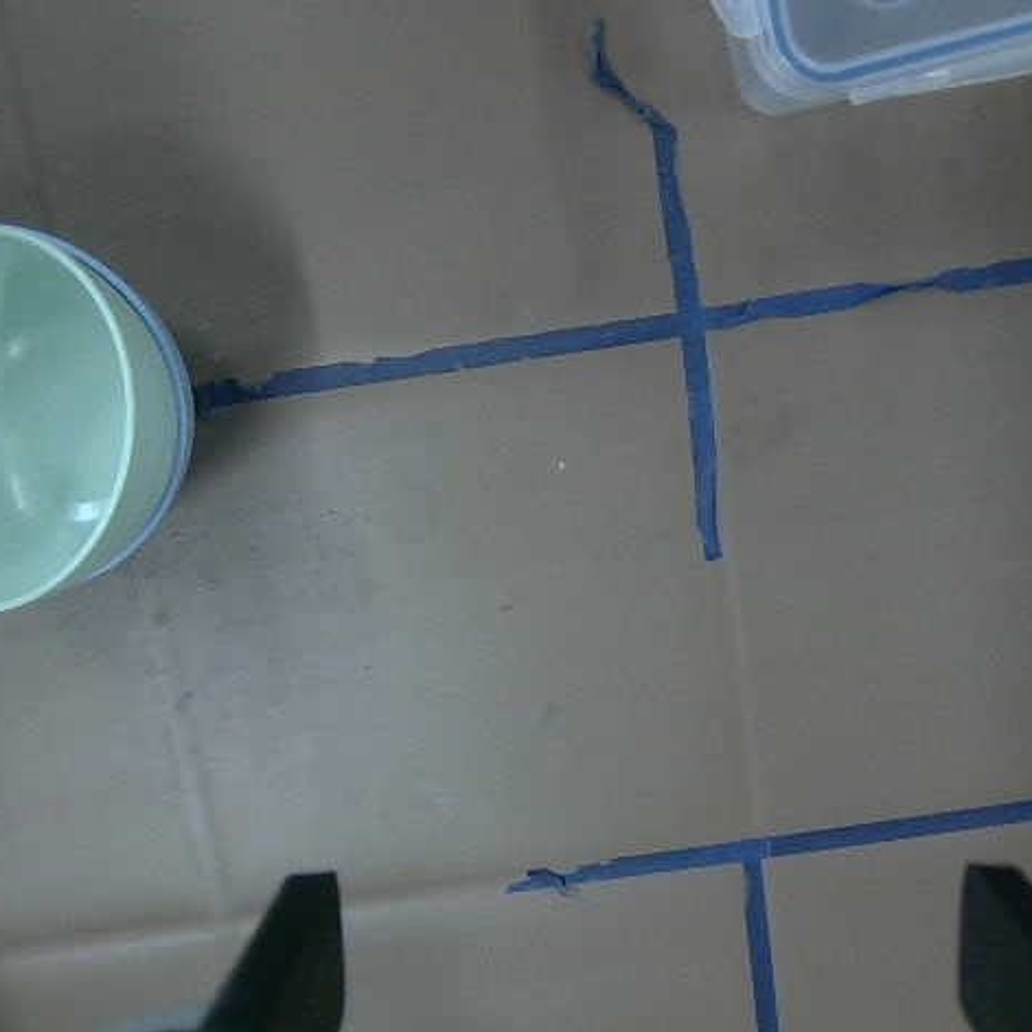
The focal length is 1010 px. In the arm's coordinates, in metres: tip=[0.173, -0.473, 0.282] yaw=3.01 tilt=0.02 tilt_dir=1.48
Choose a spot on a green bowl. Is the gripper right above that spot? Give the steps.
Green bowl: at (27, 406)
Going straight down, the gripper lands at: (599, 584)
Offset right in the image ≈ -0.236 m
Offset up in the image ≈ 0.081 m
Image right, in the arm's axes = (cos(yaw), sin(yaw)) = (cos(3.01), sin(3.01)) = (-0.991, 0.131)
Image up, in the arm's axes = (-sin(yaw), cos(yaw)) = (-0.131, -0.991)
Move = offset right × image right + offset up × image up = -0.236 × (-0.991, 0.131) + 0.081 × (-0.131, -0.991) = (0.223, -0.111) m
New position = tip + move = (0.173, -0.473) + (0.223, -0.111) = (0.396, -0.584) m
Distance to move = √(0.223² + (-0.111)²) = 0.249 m
Lined up (within 0.02 m)? 0.249 ≥ 0.02, so no
